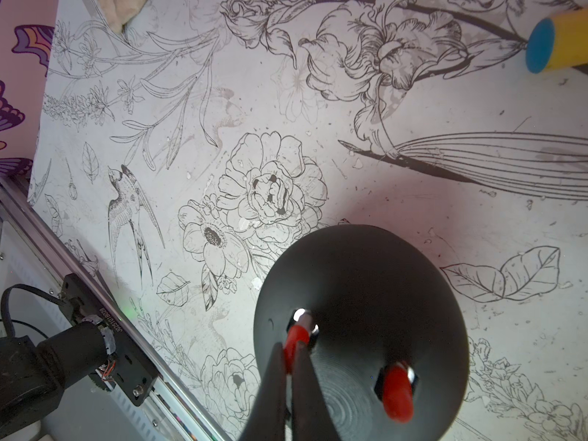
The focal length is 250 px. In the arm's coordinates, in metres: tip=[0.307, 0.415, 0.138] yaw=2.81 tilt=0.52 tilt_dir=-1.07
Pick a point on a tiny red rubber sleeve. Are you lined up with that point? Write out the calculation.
Tiny red rubber sleeve: pixel (398, 403)
Going straight down, the gripper lands at: (347, 262)
Error right in the picture ≈ 0.040 m
Error up in the picture ≈ -0.008 m
Picture right, in the arm's axes = (cos(yaw), sin(yaw)) = (cos(2.81), sin(2.81)) = (-0.946, 0.326)
Picture up, in the arm's axes = (-sin(yaw), cos(yaw)) = (-0.326, -0.946)
Move = error right × picture right + error up × picture up = 0.040 × (-0.946, 0.326) + (-0.008) × (-0.326, -0.946) = (-0.035, 0.021) m
New position = tip + move = (0.307, 0.415) + (-0.035, 0.021) = (0.272, 0.436) m
Length of the move = √((-0.035)² + 0.021²) = 0.041 m
Lined up (within 0.02 m)? 0.041 ≥ 0.02, so no
